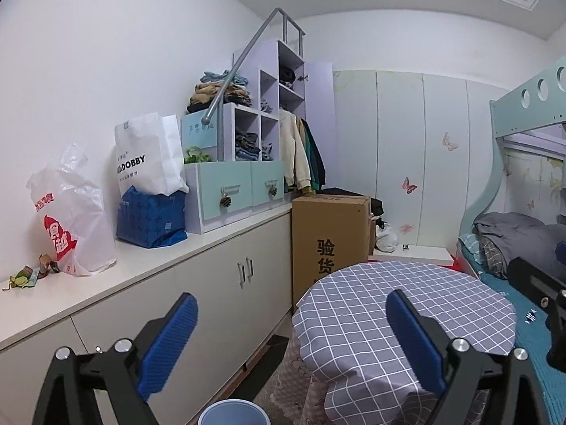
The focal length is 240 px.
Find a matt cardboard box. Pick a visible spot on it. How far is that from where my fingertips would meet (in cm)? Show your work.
Where the fingertips would meet: at (290, 290), depth: about 13.1 cm
Matt cardboard box: at (328, 239), depth: about 140.4 cm
Forward = object depth - fingertip depth = 140.4 - 13.1 = 127.3 cm
Right of the fingertips: about 22.2 cm
Down from the fingertips: about 4.0 cm
Distance = sqrt(forward^2 + right^2 + down^2) = sqrt(127.3^2 + 22.2^2 + 4.0^2) = 129.3 cm
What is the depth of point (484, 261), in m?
1.239
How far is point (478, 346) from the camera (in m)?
0.338
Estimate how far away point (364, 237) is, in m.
1.336
